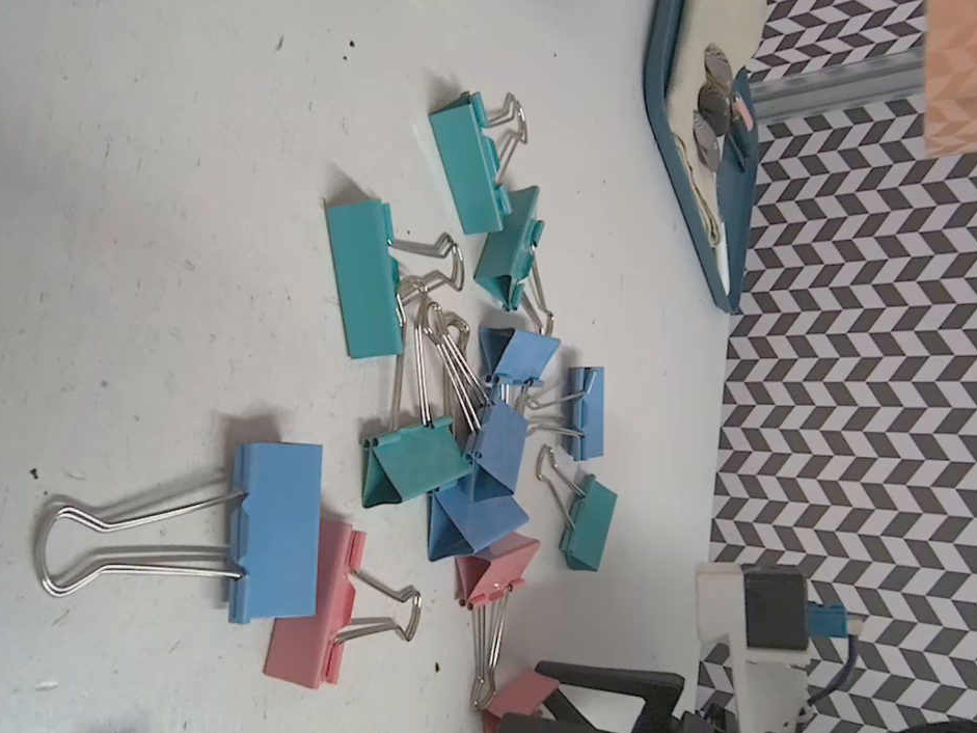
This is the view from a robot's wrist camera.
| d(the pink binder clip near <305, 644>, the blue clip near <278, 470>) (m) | 0.06 |
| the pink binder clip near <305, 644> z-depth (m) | 0.23 |
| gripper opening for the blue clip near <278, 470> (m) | 0.03 |
